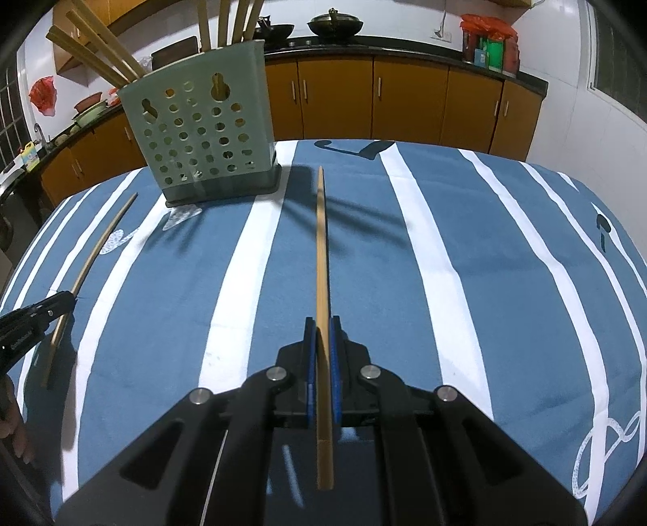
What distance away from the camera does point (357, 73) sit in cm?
96.7

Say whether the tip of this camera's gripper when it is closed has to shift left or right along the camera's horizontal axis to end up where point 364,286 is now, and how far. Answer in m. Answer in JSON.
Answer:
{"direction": "right", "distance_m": 0.026}

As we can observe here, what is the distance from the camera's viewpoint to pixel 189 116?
0.518 feet

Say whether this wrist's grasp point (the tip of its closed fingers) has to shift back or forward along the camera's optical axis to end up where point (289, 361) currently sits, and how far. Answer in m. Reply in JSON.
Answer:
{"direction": "back", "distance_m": 0.042}

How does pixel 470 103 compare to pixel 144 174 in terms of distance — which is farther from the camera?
pixel 470 103

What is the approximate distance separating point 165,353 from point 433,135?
60.22 inches

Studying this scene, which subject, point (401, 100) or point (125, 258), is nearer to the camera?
point (125, 258)

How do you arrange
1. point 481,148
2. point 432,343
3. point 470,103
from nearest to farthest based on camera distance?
point 432,343 → point 470,103 → point 481,148

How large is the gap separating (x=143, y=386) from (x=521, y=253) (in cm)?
30.2

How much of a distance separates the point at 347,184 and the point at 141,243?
210mm

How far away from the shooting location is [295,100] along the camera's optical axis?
3.561ft

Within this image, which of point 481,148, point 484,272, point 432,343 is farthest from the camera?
point 481,148

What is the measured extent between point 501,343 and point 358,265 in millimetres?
110

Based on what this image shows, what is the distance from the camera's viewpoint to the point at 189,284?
16.0 cm

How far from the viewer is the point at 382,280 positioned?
0.16 meters

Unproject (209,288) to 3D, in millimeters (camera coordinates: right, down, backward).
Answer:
(-77, 17, -158)

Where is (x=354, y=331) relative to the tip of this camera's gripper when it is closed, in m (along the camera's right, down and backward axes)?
(0.017, 0.001, -0.005)

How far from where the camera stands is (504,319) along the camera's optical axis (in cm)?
12.9

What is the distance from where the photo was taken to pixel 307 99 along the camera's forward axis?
1.08m

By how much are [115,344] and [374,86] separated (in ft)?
4.52

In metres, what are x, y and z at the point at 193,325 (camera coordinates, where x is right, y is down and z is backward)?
(-0.081, 0.039, -0.139)

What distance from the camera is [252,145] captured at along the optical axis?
19.0 cm

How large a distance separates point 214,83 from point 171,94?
40 mm

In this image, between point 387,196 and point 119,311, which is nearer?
point 119,311

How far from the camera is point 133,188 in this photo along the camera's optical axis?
10.73 inches

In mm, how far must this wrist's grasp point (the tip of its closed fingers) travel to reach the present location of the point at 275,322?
29

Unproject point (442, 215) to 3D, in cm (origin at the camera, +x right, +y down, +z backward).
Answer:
(10.7, -4.2, -19.8)
